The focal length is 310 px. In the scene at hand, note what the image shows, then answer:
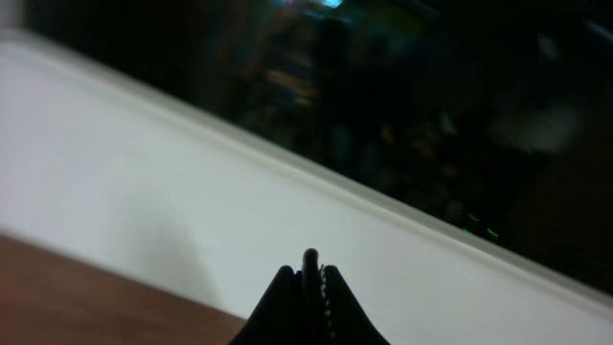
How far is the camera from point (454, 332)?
657 millimetres

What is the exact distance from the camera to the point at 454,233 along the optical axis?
592 mm

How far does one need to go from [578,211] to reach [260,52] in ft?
5.376

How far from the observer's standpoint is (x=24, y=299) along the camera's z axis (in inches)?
20.10

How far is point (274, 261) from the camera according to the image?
610 millimetres

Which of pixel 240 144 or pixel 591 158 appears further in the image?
pixel 591 158

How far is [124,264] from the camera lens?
635mm

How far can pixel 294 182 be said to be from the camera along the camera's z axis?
547 millimetres

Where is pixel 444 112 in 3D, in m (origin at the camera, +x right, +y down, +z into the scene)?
(0.591, -0.262, 1.346)

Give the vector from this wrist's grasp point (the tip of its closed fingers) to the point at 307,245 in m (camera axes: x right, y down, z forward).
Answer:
(0.000, 0.104, 0.495)

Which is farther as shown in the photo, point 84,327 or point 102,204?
point 102,204

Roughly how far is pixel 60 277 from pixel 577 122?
1.852 meters

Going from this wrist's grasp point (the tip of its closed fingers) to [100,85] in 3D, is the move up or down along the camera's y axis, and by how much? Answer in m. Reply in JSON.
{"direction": "up", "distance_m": 0.173}

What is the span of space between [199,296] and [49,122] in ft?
1.404

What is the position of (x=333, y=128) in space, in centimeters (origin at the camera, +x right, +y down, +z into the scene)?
(11.1, -19.5, 138.0)

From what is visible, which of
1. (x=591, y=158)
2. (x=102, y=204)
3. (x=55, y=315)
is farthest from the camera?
(x=591, y=158)

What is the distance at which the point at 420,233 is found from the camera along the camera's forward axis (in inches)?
22.41

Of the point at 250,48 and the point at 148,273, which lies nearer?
the point at 148,273

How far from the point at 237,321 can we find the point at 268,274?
0.436 feet

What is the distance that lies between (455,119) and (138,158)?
1259 mm

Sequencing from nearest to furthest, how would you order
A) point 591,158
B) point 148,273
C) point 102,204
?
point 102,204
point 148,273
point 591,158

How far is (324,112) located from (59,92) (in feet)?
3.209

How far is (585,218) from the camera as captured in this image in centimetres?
147.6

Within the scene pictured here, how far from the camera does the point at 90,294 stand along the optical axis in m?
0.563

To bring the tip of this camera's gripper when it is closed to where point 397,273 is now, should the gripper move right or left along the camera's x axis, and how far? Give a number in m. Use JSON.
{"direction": "right", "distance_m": 0.175}

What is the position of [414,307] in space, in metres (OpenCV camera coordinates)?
(0.217, 0.275, 0.635)

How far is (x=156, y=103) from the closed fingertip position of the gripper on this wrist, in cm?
50.4
